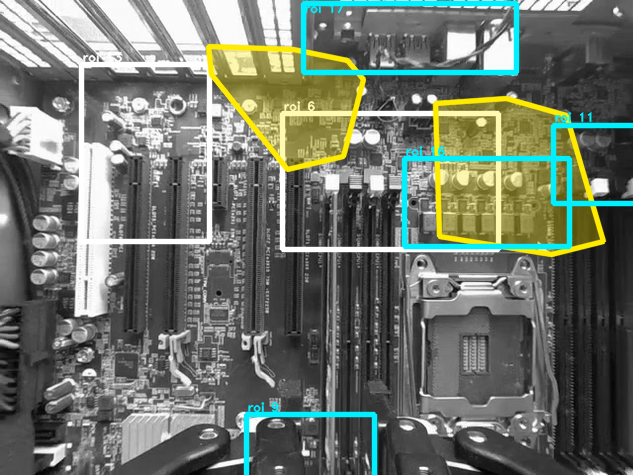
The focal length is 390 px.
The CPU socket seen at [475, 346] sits 205 millimetres from the camera.
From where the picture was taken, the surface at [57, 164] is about 202 millimetres away.
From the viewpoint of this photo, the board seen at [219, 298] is 205 millimetres away.
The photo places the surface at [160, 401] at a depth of 202 millimetres.
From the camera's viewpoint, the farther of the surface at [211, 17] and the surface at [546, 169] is the surface at [546, 169].
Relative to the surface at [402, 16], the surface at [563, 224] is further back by 28 millimetres.
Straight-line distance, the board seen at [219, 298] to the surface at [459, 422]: 141 millimetres.
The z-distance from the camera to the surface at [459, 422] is 201 millimetres.
